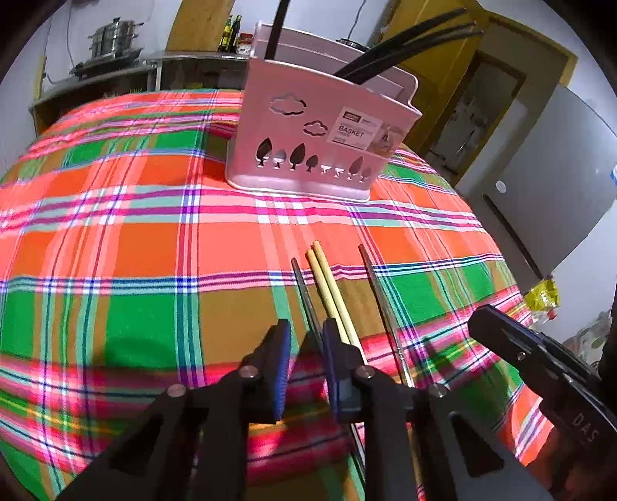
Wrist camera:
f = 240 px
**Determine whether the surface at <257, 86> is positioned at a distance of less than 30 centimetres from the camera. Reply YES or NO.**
YES

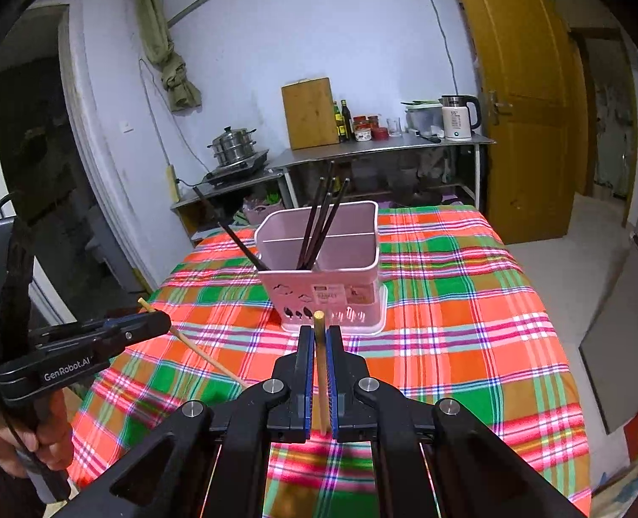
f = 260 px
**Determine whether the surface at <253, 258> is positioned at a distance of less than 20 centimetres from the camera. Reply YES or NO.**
NO

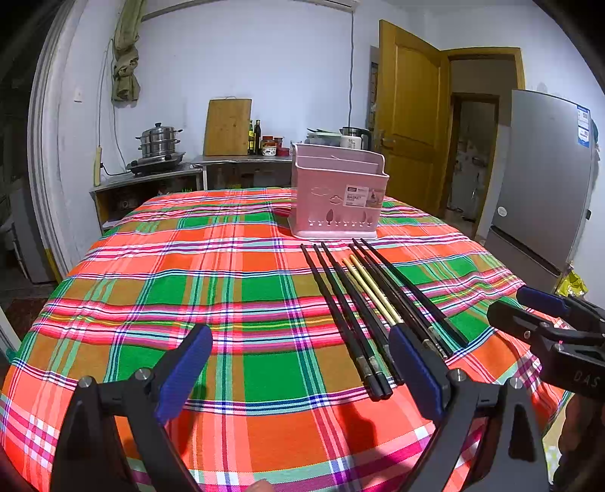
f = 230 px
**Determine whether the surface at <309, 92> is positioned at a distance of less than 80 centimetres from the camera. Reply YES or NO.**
NO

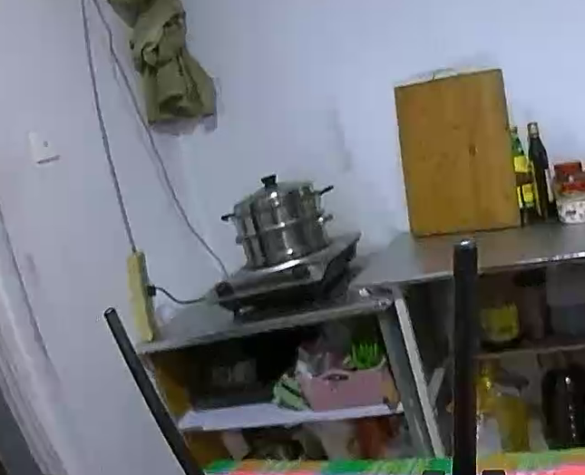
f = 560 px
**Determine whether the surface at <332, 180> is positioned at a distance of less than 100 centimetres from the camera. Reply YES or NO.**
NO

